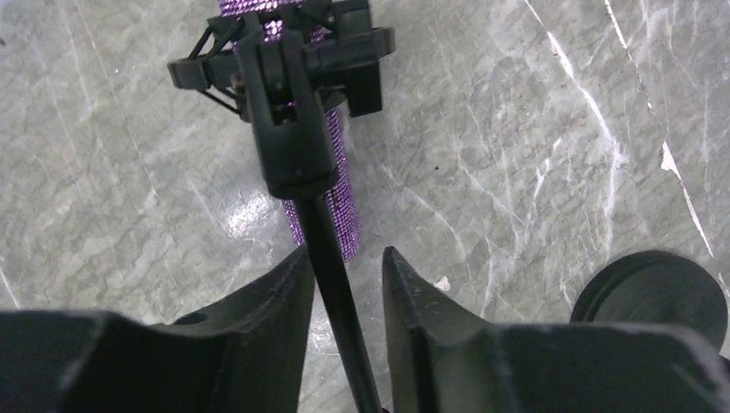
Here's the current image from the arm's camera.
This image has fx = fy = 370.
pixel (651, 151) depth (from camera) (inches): 9.9
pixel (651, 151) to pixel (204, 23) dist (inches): 11.6
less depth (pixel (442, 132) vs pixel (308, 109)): pixel (308, 109)
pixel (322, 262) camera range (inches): 4.9
